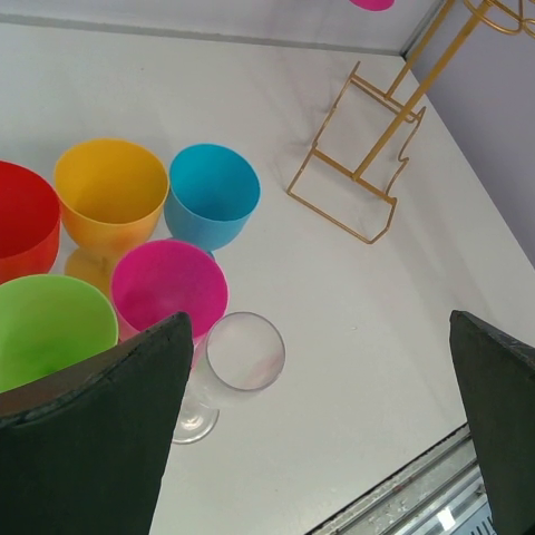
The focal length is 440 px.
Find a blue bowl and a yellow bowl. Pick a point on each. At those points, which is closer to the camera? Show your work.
Blue bowl: pixel (215, 188), depth ≈ 42.9 cm
Yellow bowl: pixel (112, 183), depth ≈ 38.3 cm
Compare the depths: 38.3 < 42.9
Answer: yellow bowl
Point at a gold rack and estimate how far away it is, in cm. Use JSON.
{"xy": [383, 97], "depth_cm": 83.6}
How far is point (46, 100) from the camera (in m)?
0.52
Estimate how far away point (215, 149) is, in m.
0.40
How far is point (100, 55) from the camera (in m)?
0.59
